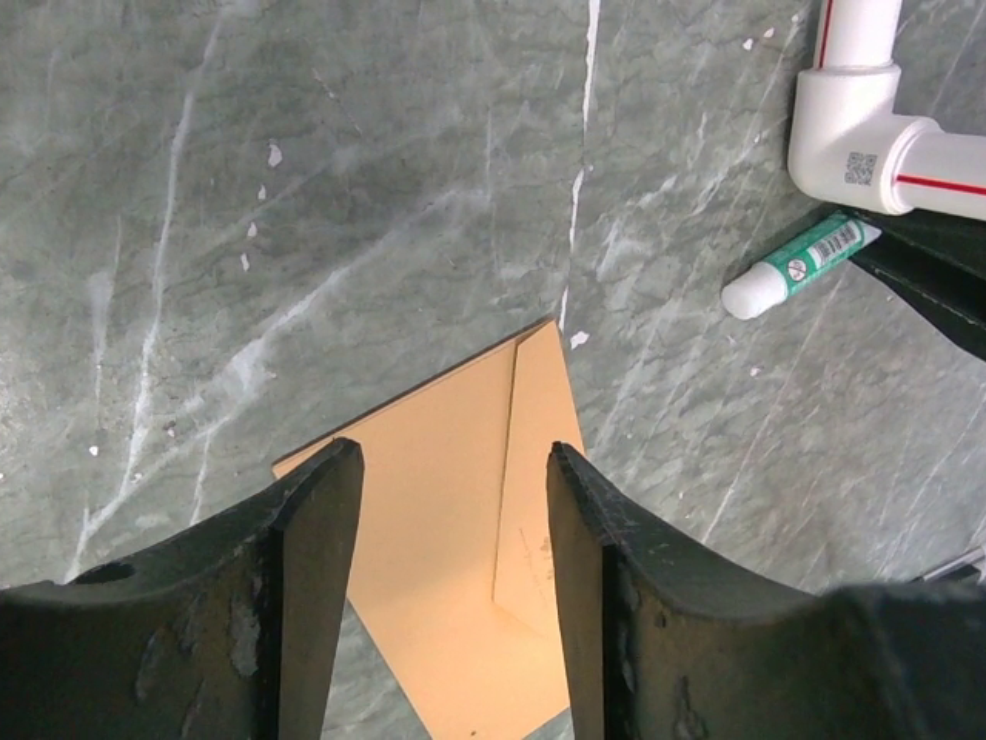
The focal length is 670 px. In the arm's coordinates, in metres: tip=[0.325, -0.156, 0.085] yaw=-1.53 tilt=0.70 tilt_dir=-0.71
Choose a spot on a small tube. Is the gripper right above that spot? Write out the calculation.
Small tube: pixel (843, 235)
Where the gripper would land: (344, 348)
Offset right in the image: about 0.216 m
Offset up in the image: about 0.020 m
Image right, in the arm's axes = (cos(yaw), sin(yaw)) = (cos(-1.53), sin(-1.53)) = (0.041, -0.999)
Image up, in the arm's axes = (-sin(yaw), cos(yaw)) = (0.999, 0.041)
Move = offset right * image right + offset up * image up = 0.216 * (0.041, -0.999) + 0.020 * (0.999, 0.041) = (0.029, -0.215) m
Goal = tip + move = (0.325, -0.156) + (0.029, -0.215) = (0.354, -0.371) m
Length of the move = sqrt(0.029^2 + (-0.215)^2) = 0.217 m
Lined up (within 0.02 m)? 0.217 >= 0.02, so no
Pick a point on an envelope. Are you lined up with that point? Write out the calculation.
Envelope: pixel (452, 566)
Where the gripper would land: (344, 348)
Offset right in the image: about 0.039 m
Offset up in the image: about -0.102 m
Image right, in the arm's axes = (cos(yaw), sin(yaw)) = (cos(-1.53), sin(-1.53)) = (0.041, -0.999)
Image up, in the arm's axes = (-sin(yaw), cos(yaw)) = (0.999, 0.041)
Move = offset right * image right + offset up * image up = 0.039 * (0.041, -0.999) + (-0.102) * (0.999, 0.041) = (-0.100, -0.043) m
Goal = tip + move = (0.325, -0.156) + (-0.100, -0.043) = (0.225, -0.199) m
Length of the move = sqrt((-0.100)^2 + (-0.043)^2) = 0.109 m
Lined up (within 0.02 m)? 0.109 >= 0.02, so no
